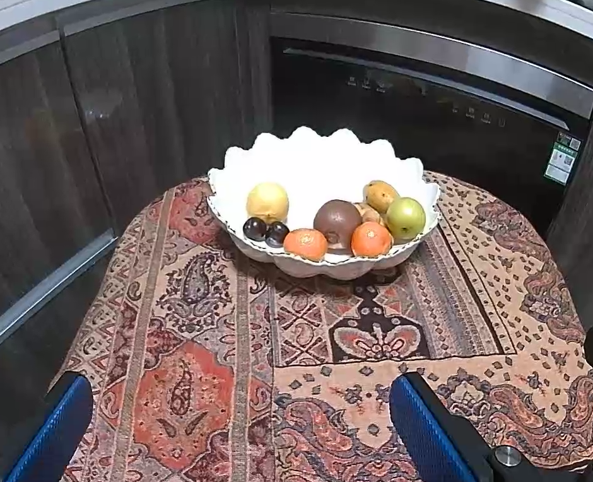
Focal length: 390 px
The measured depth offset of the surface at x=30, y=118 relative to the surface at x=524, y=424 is 0.085 meters.
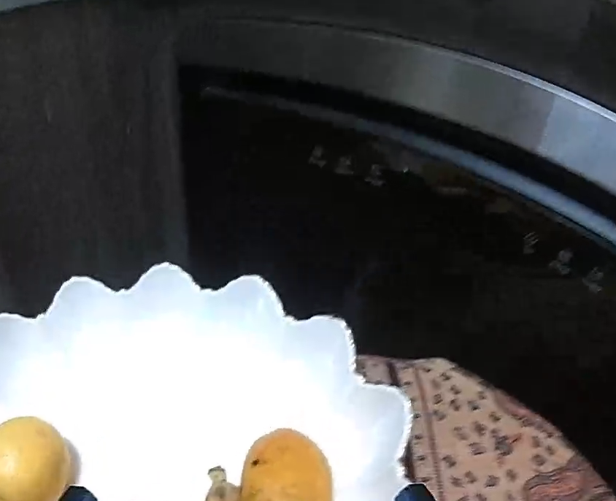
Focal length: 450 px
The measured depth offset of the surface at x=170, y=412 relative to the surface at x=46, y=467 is 0.078 meters.
